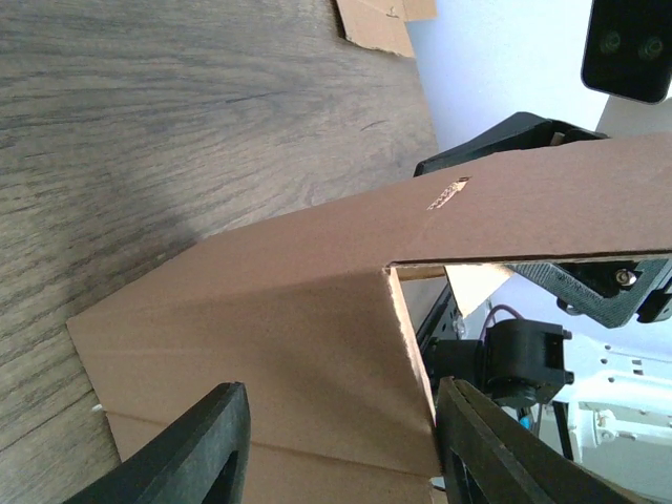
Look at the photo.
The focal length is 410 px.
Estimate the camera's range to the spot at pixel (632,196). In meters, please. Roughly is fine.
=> 0.08
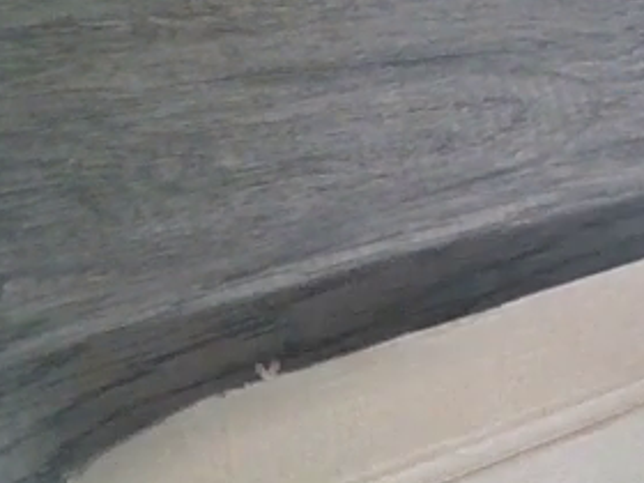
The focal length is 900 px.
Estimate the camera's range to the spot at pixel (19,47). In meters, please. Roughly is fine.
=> 0.29
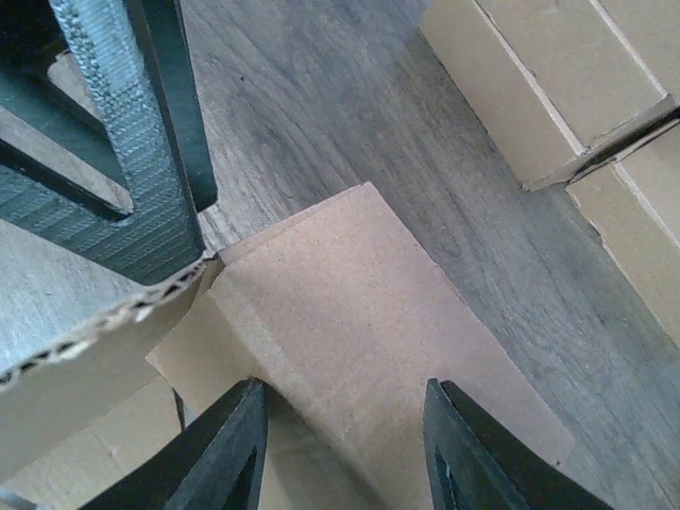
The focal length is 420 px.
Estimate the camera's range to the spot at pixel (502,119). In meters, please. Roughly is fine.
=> 0.34
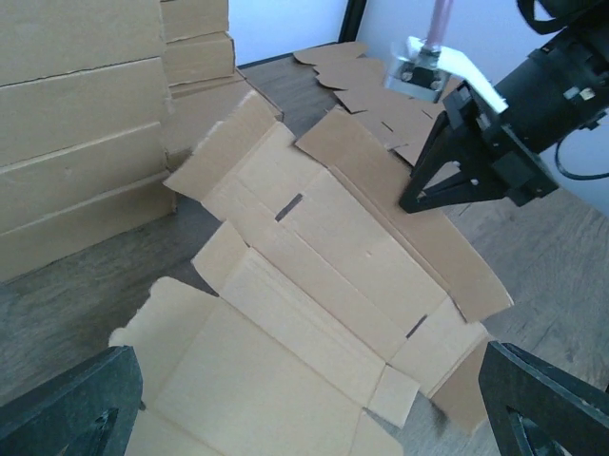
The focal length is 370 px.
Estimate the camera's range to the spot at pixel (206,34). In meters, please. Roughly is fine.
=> 0.51
